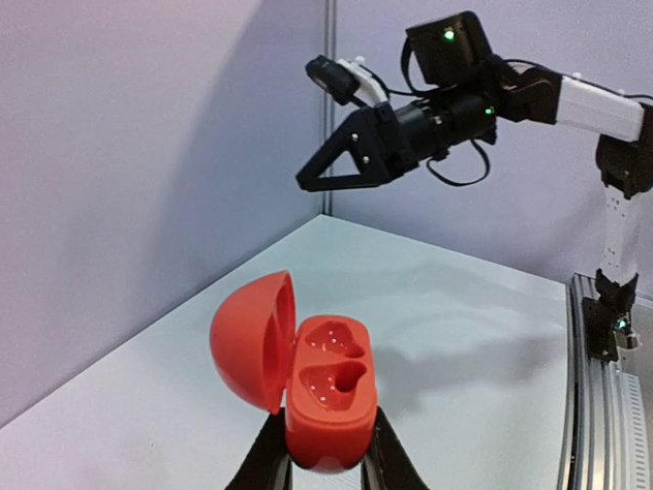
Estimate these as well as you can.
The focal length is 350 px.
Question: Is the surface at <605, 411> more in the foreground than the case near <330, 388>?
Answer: no

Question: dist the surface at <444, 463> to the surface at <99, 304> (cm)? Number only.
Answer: 56.0

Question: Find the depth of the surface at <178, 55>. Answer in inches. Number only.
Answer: 19.2

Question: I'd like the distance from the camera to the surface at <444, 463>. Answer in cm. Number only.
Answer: 37.2

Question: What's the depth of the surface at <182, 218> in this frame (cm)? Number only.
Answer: 60.6

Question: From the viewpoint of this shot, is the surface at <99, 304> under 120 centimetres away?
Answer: yes

